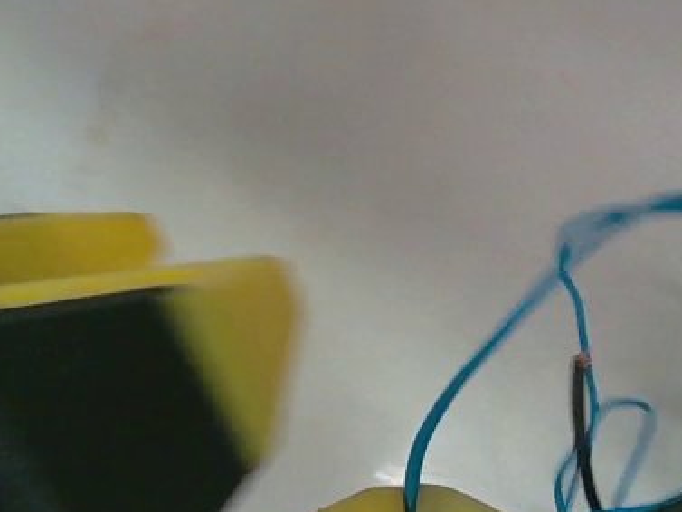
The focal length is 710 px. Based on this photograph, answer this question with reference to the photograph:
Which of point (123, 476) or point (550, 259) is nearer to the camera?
point (123, 476)

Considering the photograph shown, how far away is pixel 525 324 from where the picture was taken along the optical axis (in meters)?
0.226

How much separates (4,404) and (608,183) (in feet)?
0.577

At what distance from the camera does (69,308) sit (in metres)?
0.105

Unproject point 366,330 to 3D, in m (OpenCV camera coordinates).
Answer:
(0.009, 0.027, 0.254)

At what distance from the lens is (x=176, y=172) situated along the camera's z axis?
11.73 inches

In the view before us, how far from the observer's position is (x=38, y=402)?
0.335 feet

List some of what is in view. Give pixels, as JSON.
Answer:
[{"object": "blue cable", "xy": [677, 201]}]

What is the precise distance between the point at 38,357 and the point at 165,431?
2.3 centimetres

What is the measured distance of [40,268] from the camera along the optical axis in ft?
0.702

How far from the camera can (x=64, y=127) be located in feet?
1.084

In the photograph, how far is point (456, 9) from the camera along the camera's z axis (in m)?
0.237

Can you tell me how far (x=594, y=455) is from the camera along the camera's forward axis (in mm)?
214

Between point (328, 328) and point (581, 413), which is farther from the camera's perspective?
point (328, 328)

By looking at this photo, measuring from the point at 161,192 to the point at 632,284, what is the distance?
190 millimetres

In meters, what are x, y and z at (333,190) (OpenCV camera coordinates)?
(-0.002, -0.024, 0.261)

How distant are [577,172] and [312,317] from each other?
0.109 metres
